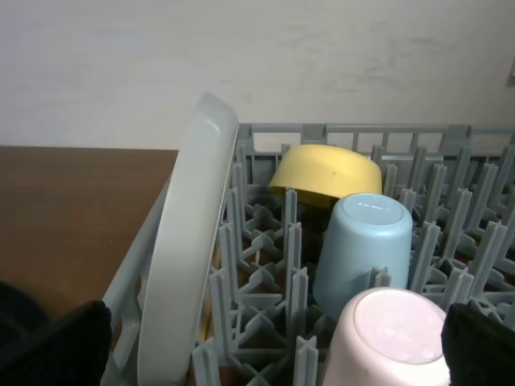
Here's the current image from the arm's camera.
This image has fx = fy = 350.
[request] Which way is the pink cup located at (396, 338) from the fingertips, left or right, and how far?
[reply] 5.6 centimeters right
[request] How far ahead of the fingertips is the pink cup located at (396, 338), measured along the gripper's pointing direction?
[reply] 4.7 centimeters
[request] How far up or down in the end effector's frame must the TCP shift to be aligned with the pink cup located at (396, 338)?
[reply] 5.7 centimeters down
